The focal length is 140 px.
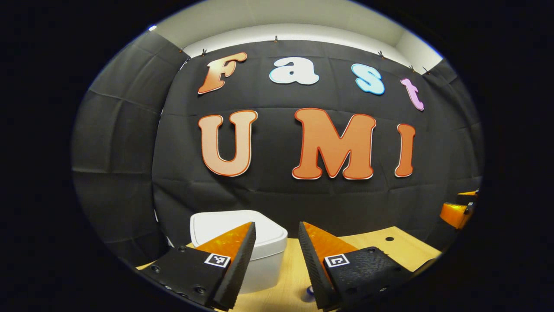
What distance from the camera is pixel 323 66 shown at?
20.66 inches

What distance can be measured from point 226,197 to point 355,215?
2.181 ft

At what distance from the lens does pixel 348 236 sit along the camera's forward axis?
0.564m

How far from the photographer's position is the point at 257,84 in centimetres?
58.3

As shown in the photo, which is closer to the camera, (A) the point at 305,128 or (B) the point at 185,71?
(A) the point at 305,128

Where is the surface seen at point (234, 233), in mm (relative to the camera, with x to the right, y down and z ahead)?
(-43, 86, 113)

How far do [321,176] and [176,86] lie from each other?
105.5 centimetres

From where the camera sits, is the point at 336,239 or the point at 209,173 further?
the point at 209,173

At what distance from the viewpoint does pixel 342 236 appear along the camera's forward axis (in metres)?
0.575

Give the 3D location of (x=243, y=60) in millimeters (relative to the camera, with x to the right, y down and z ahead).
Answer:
(-202, -662, 607)

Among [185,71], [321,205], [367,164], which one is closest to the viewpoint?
[367,164]

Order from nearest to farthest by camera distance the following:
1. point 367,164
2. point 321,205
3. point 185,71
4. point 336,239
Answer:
point 336,239 → point 367,164 → point 321,205 → point 185,71

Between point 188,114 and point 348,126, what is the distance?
0.838 metres

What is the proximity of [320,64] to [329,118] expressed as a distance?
1.191ft

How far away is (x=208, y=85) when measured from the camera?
0.635 meters

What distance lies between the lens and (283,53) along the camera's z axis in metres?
0.572

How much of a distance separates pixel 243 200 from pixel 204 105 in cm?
61.0

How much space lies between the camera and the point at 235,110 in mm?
592

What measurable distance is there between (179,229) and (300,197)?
813 mm

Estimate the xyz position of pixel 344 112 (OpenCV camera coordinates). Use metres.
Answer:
(0.284, -0.213, 0.502)

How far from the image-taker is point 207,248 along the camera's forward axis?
75mm

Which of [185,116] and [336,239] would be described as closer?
[336,239]

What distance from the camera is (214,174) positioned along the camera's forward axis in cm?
64.4
